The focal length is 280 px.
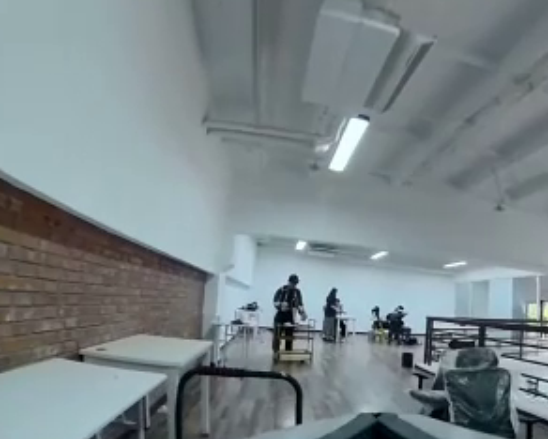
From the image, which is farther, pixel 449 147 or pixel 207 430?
pixel 449 147

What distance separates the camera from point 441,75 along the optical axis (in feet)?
8.11

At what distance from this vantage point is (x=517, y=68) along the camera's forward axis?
6.268 ft

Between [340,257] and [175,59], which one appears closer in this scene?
[175,59]

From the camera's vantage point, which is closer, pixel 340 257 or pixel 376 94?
pixel 376 94

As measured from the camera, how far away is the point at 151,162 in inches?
78.56

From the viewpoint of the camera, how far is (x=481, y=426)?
1218 millimetres

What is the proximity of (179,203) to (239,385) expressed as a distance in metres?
2.24

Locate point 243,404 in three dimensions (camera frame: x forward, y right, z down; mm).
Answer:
(2599, -418, 1841)

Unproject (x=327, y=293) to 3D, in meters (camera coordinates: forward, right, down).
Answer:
(5.264, 0.984, 1.409)

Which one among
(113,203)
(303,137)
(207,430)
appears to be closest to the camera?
(113,203)

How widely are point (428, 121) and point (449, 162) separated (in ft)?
4.15

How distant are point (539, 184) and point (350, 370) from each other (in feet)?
15.30

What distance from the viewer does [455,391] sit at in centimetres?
147.4

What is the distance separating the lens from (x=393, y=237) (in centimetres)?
432.9

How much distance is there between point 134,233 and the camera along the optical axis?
1840 millimetres

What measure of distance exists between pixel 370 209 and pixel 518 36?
3.20 m

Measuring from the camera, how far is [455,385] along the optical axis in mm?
1499

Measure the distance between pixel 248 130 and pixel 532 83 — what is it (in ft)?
9.33

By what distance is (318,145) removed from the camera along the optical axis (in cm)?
301.8

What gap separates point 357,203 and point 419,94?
2.09 meters

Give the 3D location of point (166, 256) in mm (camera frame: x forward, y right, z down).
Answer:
(2740, -1017, 315)

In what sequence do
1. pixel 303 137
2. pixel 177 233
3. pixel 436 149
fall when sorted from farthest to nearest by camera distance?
pixel 436 149
pixel 303 137
pixel 177 233
